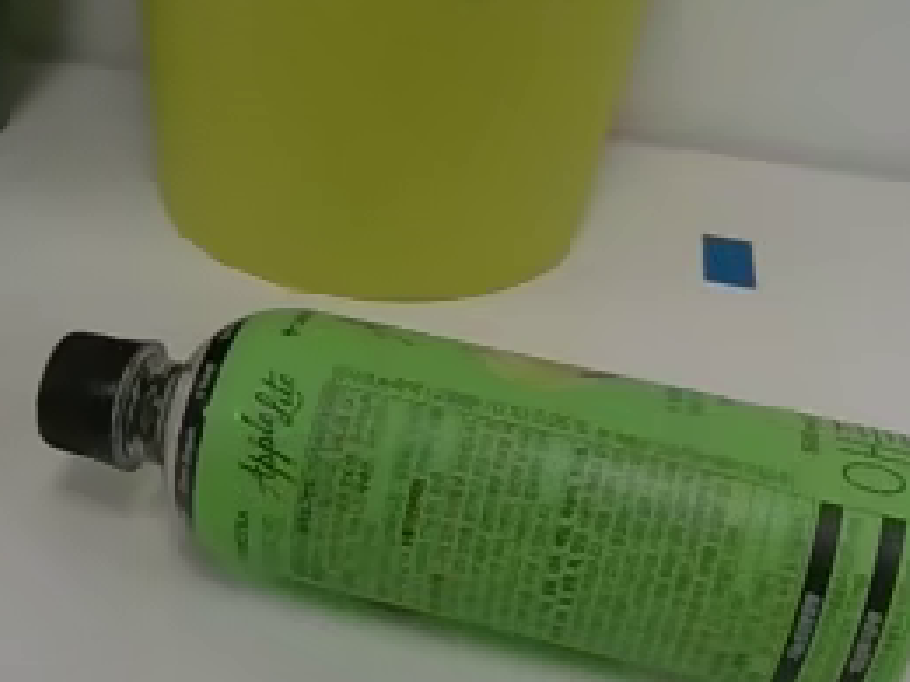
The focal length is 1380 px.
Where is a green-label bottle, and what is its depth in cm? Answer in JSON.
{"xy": [649, 526], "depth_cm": 28.7}
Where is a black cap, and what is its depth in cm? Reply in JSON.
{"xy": [78, 393], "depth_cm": 32.6}
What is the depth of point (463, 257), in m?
0.454
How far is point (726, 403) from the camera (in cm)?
30.8
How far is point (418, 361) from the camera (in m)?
0.307
